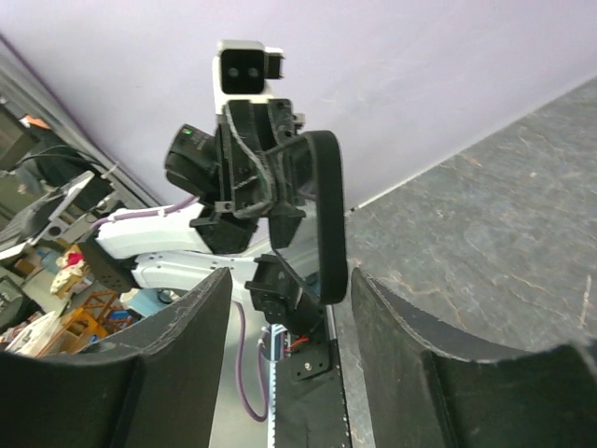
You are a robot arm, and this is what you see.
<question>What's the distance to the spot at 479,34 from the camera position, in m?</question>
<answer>0.646</answer>
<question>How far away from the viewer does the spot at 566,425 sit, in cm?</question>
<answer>3.6</answer>
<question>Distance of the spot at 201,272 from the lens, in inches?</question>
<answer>21.9</answer>
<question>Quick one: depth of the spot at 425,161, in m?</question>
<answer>0.752</answer>
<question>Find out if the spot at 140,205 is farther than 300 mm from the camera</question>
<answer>Yes.</answer>
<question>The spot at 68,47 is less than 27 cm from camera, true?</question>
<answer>No.</answer>
